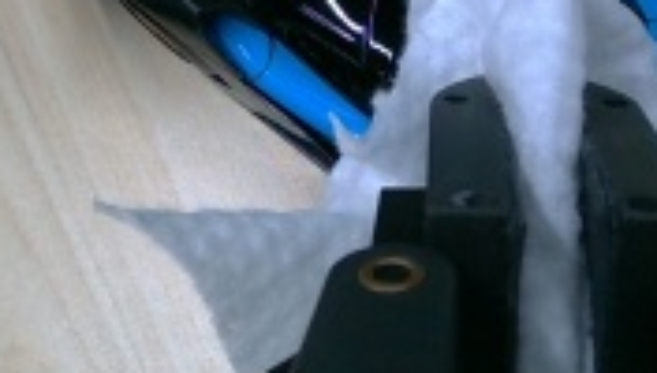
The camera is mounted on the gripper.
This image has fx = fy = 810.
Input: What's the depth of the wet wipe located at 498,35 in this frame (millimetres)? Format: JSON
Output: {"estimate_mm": 89}
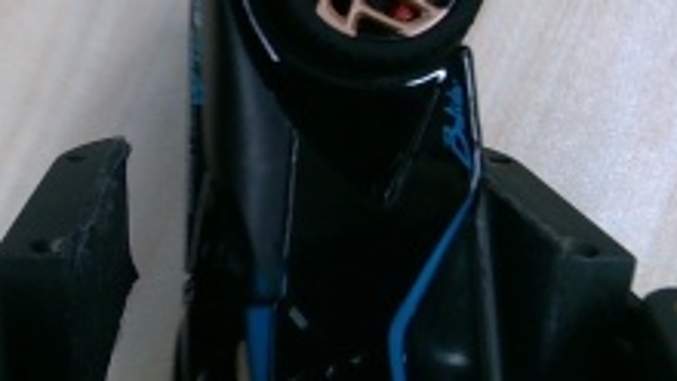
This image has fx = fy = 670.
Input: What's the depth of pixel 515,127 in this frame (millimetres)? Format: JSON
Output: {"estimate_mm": 134}
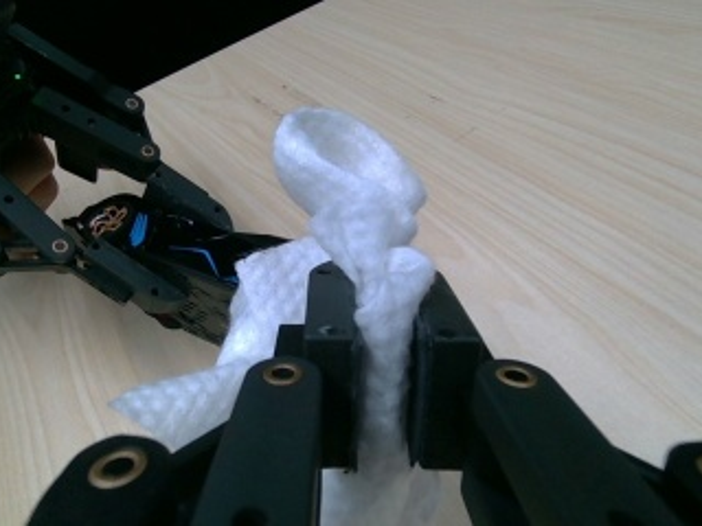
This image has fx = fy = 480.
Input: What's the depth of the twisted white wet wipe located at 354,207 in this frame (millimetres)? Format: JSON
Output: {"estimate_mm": 96}
